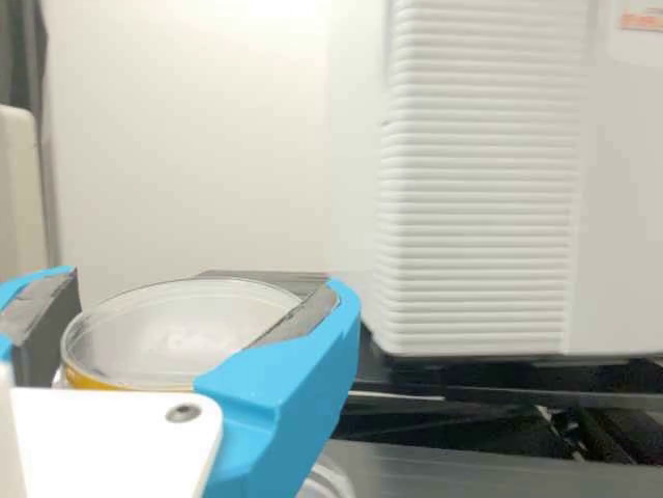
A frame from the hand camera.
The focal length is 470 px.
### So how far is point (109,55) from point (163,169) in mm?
240 mm.

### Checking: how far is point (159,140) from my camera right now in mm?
947 mm.

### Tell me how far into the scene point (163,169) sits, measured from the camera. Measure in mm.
961 mm.

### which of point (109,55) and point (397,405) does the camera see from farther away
Point (109,55).

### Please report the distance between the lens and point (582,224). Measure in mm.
316 mm.

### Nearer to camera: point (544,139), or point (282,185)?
Point (544,139).

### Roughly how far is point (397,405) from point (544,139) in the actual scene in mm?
241 mm.

